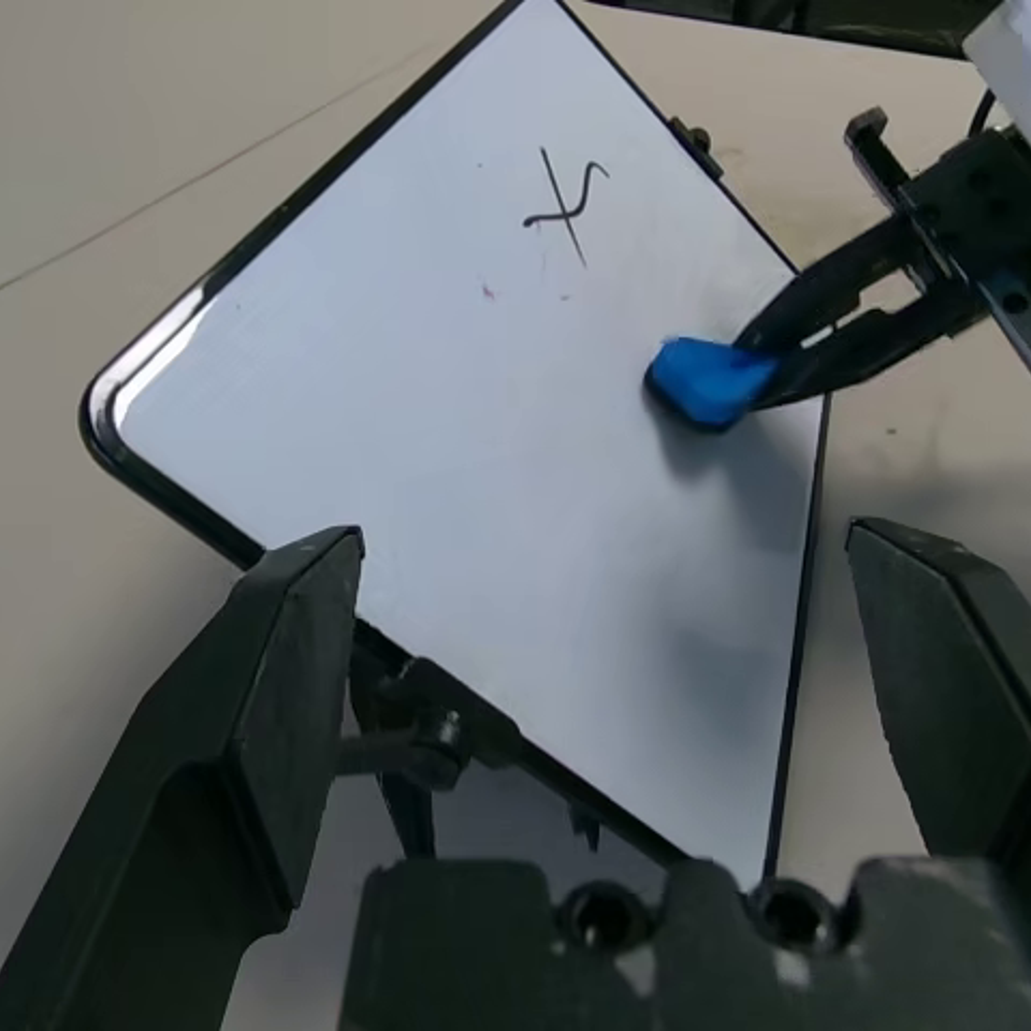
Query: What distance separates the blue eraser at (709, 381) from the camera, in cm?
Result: approx. 27.1cm
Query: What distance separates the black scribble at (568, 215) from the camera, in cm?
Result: approx. 28.0cm
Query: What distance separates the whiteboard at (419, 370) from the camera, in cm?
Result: approx. 21.0cm
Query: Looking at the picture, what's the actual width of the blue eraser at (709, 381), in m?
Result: approx. 0.035m
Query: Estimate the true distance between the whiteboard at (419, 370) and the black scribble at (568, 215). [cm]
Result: approx. 10.2cm
